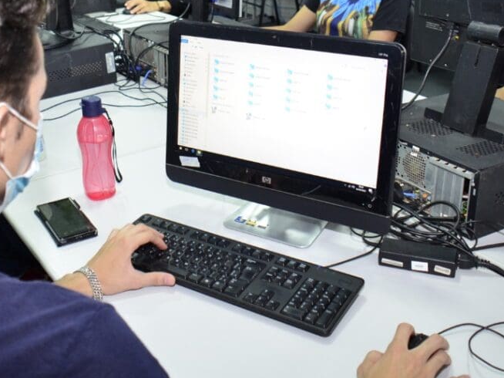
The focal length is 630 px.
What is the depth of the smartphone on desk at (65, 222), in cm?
141.6
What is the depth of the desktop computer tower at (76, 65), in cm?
231.2
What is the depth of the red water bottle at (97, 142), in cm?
153.7
